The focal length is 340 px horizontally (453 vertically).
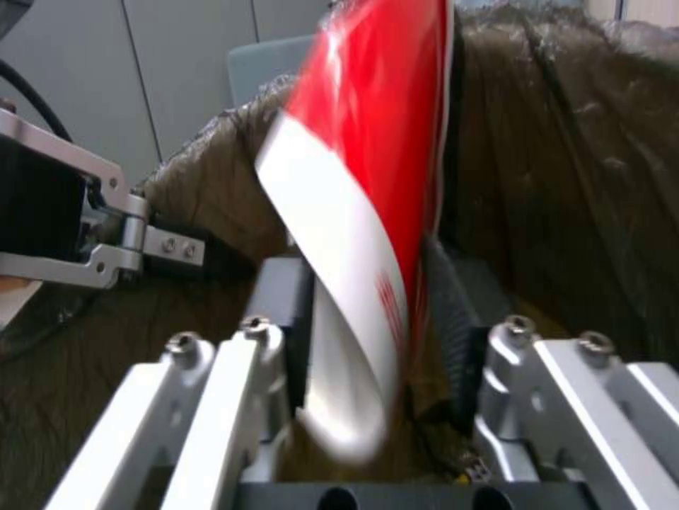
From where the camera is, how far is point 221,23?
1.50 meters

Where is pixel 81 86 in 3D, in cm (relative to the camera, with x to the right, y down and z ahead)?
(-105.7, -51.8, 139.4)

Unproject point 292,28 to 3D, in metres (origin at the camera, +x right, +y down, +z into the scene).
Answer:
(-0.228, -0.797, 1.606)

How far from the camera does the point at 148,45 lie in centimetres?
143.1

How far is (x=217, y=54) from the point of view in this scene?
152.3 centimetres

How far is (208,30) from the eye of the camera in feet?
4.89

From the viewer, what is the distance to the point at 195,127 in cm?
155.9

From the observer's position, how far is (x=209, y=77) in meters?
1.53

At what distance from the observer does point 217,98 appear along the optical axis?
1.56 metres

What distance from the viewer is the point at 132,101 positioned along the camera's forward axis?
1459mm

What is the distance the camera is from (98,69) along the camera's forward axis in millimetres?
1398
